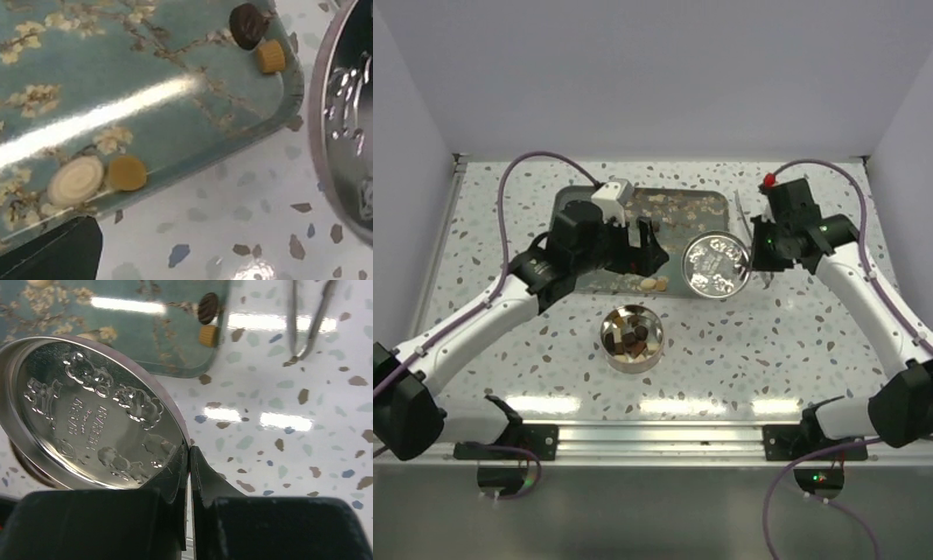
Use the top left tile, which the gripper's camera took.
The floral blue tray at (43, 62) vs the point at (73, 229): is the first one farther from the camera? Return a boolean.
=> True
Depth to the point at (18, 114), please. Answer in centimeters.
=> Roughly 34.2 centimeters.
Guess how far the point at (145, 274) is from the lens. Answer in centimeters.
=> Roughly 35.0 centimeters.
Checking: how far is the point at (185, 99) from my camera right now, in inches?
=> Roughly 14.9 inches.
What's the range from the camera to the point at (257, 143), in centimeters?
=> Roughly 39.4 centimeters.
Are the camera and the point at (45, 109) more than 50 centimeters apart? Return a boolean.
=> False
